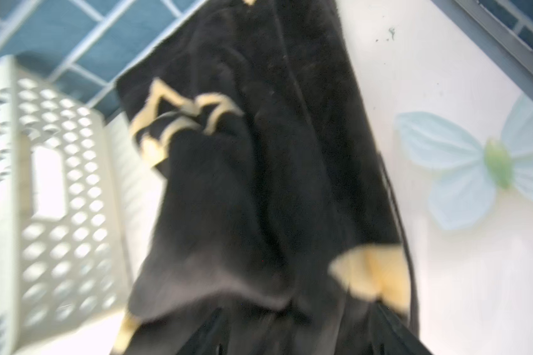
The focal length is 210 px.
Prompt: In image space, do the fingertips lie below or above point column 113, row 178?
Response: Below

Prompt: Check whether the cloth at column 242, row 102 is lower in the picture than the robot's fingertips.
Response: No

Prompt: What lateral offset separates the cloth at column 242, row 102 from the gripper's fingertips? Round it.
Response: 0.04m left

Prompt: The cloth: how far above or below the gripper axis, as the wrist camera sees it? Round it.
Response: 0.07m up

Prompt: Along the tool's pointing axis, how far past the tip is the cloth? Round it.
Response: Approximately 0.12m

